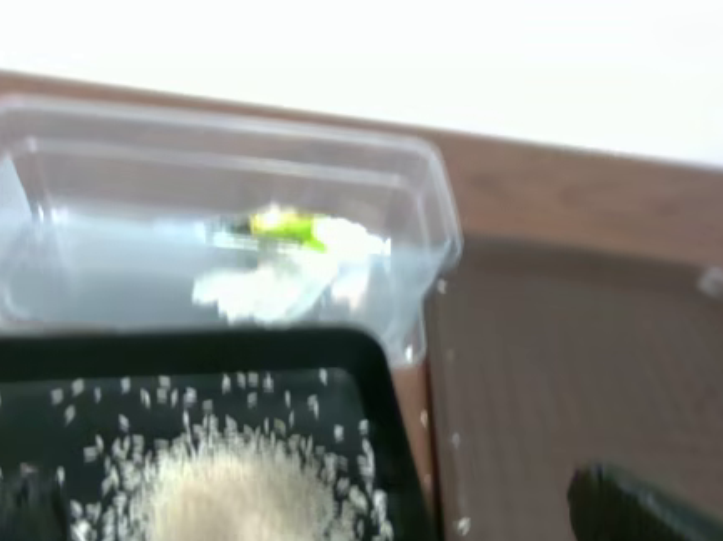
Considering the black tray at column 19, row 368 and the brown tray at column 628, row 369, the one nearest the gripper tips turns out to be the black tray.
